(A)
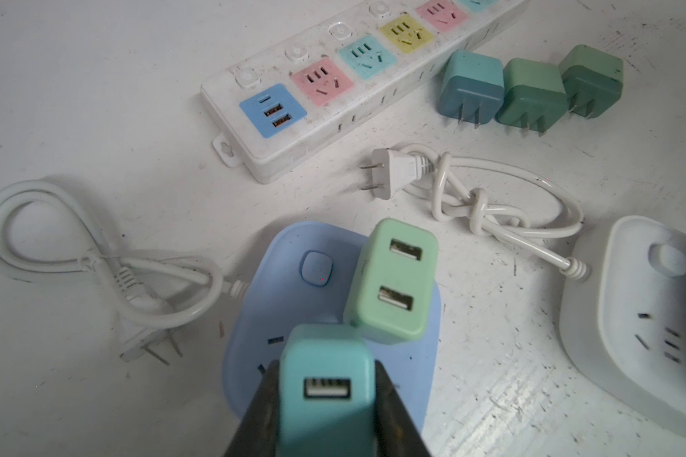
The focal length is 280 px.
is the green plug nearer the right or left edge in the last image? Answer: Right.
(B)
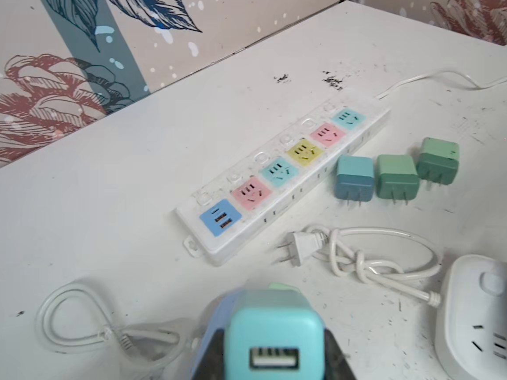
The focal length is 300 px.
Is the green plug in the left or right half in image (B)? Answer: Right.
